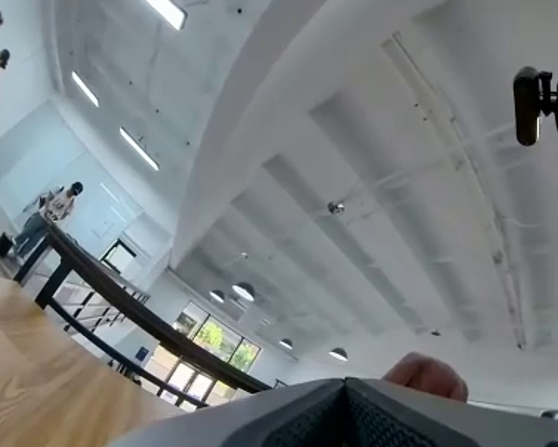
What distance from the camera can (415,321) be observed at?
173.42 inches

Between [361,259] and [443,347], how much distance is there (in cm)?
335.0

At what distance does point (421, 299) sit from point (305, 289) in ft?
9.800

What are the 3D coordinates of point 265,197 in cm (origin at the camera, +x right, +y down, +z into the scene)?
(-26.4, -50.9, 459.2)

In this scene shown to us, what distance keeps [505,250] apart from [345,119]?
2.706 metres

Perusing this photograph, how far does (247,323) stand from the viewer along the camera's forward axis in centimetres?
744.5

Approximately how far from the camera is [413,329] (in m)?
4.525

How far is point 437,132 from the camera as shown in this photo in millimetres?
1856

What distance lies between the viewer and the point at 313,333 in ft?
24.837

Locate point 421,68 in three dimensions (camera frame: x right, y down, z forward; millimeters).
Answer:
(1151, -1476, 1636)

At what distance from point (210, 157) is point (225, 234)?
4.413 metres

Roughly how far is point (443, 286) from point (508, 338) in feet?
7.633

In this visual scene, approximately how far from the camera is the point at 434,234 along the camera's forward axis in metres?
2.773

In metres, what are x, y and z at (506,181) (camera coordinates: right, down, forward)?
(2.309, -0.589, 1.631)

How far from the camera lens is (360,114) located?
8.144 feet

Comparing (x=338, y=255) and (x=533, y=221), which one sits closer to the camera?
(x=533, y=221)

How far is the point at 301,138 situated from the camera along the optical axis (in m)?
3.278

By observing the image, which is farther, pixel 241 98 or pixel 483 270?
pixel 483 270

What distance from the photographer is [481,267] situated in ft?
8.144

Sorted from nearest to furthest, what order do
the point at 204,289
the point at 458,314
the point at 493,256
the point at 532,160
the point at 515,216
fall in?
the point at 532,160, the point at 515,216, the point at 493,256, the point at 458,314, the point at 204,289

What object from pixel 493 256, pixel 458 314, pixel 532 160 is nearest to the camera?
pixel 532 160

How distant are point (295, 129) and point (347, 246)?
2.245 m
